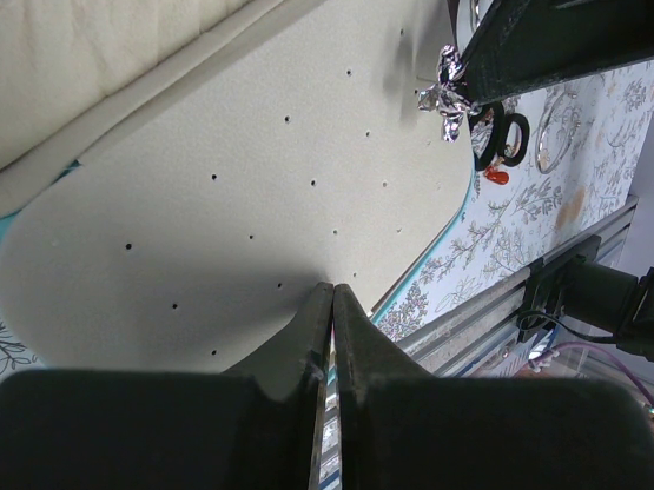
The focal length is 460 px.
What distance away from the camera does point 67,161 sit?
89mm

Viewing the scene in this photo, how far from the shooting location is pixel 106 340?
10.4 cm

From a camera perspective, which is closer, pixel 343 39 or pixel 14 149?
pixel 14 149

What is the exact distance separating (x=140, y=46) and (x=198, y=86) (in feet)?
0.054

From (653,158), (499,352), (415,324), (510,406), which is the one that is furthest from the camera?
(653,158)

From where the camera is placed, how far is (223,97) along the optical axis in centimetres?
10.6

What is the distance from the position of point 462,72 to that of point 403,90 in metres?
0.020

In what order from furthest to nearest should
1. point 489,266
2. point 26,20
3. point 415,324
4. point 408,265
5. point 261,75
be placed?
point 489,266 → point 415,324 → point 408,265 → point 261,75 → point 26,20

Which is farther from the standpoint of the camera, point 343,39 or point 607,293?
point 607,293

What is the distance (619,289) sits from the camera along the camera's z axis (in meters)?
0.431

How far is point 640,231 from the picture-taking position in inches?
27.72

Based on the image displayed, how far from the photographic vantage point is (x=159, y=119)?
97 millimetres

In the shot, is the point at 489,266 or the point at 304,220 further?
the point at 489,266

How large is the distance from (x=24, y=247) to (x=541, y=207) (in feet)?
1.259

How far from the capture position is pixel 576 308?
0.454 metres

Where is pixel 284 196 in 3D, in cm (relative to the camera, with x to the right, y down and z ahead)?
(-1.2, -1.4, 12.8)

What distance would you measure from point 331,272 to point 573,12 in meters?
0.111

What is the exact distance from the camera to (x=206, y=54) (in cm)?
10.6

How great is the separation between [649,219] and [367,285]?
0.710 metres

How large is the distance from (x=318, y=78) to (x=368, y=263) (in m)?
0.072

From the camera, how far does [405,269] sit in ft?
0.636

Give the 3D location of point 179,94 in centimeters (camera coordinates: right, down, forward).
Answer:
(-3.2, -3.3, 10.0)

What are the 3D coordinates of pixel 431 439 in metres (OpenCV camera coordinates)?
(0.007, 0.014, 0.032)
